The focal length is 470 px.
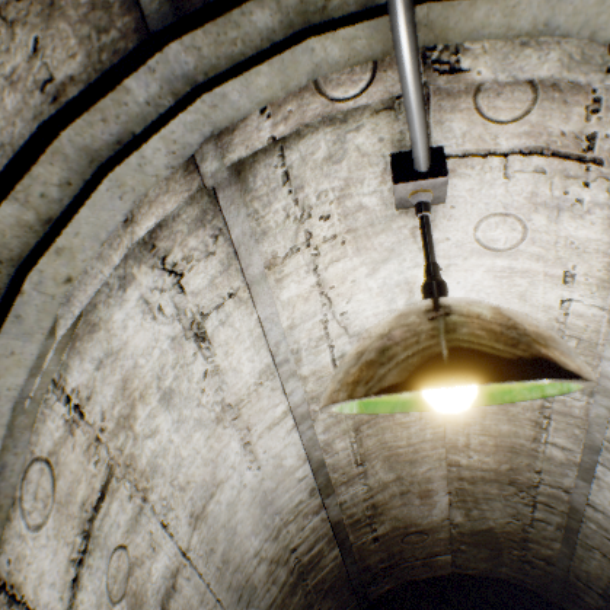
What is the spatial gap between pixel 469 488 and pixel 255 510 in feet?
2.61

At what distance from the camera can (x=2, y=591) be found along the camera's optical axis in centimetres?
85

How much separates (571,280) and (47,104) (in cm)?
110

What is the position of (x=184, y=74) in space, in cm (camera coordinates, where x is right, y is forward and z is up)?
(-19, 76, 37)

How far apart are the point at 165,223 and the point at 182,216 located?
4 cm

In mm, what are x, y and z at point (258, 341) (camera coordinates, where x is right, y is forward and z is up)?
(-113, 1182, -91)

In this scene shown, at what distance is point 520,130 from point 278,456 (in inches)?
42.7

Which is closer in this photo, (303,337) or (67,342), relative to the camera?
(67,342)

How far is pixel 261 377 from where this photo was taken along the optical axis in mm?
1243

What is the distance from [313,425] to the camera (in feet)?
4.59

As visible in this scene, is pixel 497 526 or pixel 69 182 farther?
pixel 497 526

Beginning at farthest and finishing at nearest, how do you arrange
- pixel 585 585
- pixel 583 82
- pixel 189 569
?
pixel 585 585 > pixel 189 569 > pixel 583 82

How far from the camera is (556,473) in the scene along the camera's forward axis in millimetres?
1503

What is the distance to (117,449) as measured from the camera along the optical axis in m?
1.05

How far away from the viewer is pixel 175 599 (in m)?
1.29

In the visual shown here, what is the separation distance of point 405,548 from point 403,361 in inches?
64.1

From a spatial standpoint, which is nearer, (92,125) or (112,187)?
(92,125)

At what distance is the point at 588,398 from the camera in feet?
4.13

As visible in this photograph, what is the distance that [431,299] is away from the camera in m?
0.84

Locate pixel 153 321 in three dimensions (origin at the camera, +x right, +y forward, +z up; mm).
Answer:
(-318, 1014, -33)

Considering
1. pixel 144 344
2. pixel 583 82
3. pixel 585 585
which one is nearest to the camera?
pixel 583 82

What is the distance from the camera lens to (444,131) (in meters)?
0.94

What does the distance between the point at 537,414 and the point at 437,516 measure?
0.71m
